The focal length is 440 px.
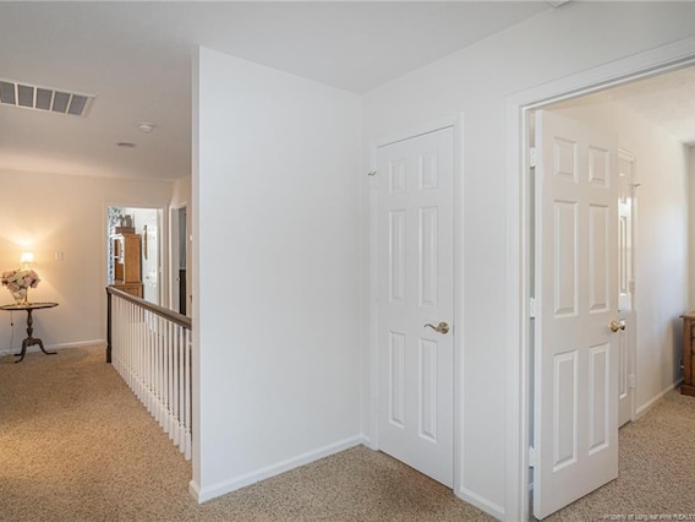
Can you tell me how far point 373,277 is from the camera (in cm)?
302

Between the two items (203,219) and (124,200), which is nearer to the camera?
(203,219)

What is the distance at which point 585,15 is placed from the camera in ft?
6.19

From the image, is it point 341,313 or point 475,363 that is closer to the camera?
point 475,363

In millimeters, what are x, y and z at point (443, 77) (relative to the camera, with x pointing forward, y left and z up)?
(2505, -547, 1043)

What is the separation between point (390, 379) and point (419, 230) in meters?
1.01

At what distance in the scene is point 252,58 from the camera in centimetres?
249

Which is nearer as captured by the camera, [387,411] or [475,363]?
[475,363]

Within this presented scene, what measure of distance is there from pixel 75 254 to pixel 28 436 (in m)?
3.63

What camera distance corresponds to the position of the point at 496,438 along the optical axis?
89.0 inches

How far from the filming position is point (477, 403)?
2.35m

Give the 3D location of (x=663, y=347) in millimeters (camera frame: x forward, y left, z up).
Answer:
(4009, -2873, -784)

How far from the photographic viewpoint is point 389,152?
2.86 m

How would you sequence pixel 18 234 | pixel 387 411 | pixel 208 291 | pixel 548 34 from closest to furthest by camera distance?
pixel 548 34 → pixel 208 291 → pixel 387 411 → pixel 18 234

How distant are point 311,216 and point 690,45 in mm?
1990

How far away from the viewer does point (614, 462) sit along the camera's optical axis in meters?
2.58

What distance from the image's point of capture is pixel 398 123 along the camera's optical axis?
9.20 feet

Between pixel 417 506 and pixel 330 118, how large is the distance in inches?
94.0

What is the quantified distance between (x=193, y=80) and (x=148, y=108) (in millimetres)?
1150

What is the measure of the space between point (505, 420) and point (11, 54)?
3.30 m

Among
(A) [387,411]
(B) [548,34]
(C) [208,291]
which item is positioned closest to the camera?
(B) [548,34]

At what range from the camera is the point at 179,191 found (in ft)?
22.1

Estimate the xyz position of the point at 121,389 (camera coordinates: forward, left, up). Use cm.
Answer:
(424, 219, -124)
